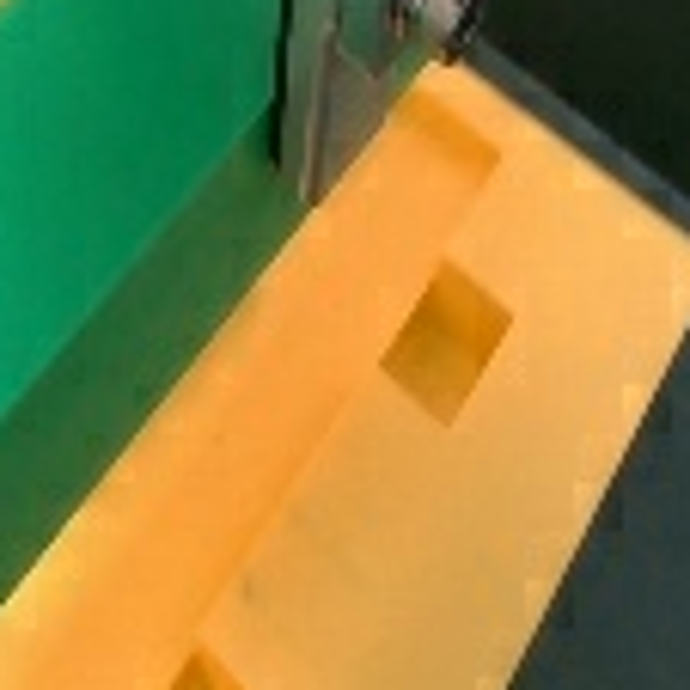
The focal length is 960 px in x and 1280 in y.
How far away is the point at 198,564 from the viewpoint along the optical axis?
9.30 inches

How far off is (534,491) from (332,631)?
0.057 meters

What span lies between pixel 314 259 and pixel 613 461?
86mm

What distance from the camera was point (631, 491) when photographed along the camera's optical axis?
311 mm

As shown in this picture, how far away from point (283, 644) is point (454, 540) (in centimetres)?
4.5

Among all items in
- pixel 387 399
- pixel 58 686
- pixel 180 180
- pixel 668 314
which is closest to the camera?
pixel 180 180

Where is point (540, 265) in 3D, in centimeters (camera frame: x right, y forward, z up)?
(5.1, 27.0, 1.7)

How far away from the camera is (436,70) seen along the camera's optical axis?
0.292 meters

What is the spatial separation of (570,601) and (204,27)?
0.204 m

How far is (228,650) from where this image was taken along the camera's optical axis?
0.219 meters

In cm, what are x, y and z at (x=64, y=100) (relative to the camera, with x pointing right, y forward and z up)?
(-3.7, 12.3, 2.5)

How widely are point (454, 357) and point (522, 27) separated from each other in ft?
0.393

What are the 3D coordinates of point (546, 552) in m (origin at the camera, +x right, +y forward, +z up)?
(0.046, 0.239, -0.036)

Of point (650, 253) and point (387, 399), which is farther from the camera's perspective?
point (650, 253)

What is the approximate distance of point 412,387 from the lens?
0.910ft

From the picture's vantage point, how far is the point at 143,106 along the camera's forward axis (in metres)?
0.124

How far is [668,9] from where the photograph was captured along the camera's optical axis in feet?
1.047

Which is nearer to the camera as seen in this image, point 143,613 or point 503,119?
point 143,613

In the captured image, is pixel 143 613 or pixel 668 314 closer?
pixel 143 613

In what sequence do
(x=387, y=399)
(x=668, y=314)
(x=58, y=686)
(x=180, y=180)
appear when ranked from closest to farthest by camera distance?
(x=180, y=180)
(x=58, y=686)
(x=387, y=399)
(x=668, y=314)

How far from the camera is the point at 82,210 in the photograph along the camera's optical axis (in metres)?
0.116

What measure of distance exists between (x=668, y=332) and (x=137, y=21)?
179 millimetres

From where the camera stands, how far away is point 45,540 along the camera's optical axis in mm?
129
